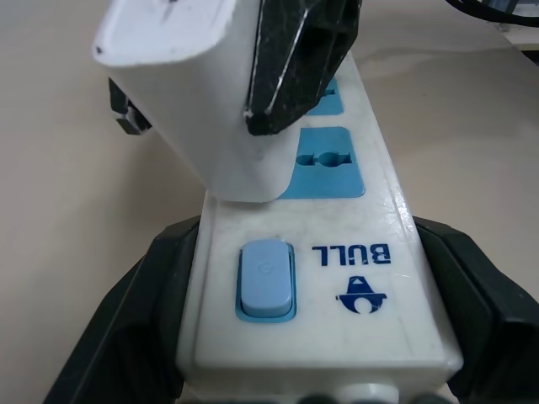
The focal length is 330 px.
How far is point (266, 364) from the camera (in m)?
0.063
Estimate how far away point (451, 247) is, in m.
0.072
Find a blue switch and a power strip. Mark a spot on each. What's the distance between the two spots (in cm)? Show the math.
Blue switch: at (265, 279), depth ≈ 7.0 cm
Power strip: at (324, 286), depth ≈ 7.2 cm
Gap across the image ≈ 1.3 cm
Depth gap = 7.2 − 7.0 = 0.2 cm
Distance = √(gap across the image² + depth gap²) = √(1.3² + 0.2²) = 1.3 cm
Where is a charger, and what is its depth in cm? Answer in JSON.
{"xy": [210, 101], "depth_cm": 5.3}
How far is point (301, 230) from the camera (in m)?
0.083
